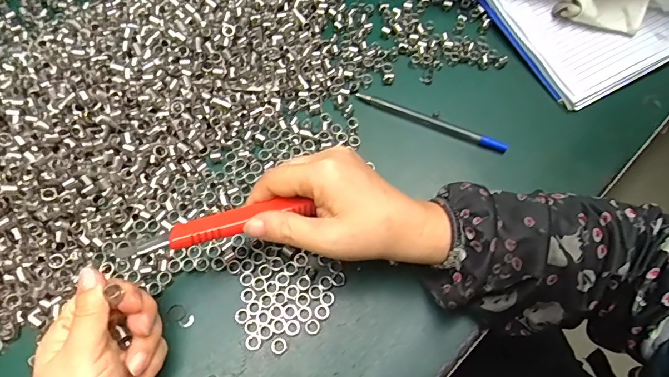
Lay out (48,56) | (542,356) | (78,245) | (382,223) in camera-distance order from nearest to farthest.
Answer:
(382,223) → (78,245) → (48,56) → (542,356)

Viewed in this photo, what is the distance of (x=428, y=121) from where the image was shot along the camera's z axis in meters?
0.383

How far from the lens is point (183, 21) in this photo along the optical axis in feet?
1.209

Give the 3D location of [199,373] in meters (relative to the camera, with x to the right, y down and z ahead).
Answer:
(-0.094, 0.130, 0.296)

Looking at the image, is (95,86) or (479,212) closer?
(479,212)

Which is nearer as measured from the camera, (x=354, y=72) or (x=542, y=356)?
(x=354, y=72)

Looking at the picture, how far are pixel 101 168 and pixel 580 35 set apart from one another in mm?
456

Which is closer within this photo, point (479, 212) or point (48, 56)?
point (479, 212)

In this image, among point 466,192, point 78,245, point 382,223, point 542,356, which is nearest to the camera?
point 382,223

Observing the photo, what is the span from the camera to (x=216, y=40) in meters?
0.363

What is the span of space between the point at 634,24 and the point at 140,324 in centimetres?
50.5

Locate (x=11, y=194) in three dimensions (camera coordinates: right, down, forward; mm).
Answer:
(-232, 4, 304)

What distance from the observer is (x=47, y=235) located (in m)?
0.313

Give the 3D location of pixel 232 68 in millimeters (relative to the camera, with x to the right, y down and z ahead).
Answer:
(-89, -105, 367)

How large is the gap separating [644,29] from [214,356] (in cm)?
49.2

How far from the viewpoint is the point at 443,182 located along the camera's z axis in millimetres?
370

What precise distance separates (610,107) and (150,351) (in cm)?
43.4

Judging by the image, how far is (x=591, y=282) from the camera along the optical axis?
10.83 inches

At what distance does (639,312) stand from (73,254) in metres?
0.388

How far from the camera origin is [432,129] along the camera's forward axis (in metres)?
0.381

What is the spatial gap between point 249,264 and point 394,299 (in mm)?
114

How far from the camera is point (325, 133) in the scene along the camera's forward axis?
368 millimetres

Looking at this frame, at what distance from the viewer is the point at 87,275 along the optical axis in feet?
0.817
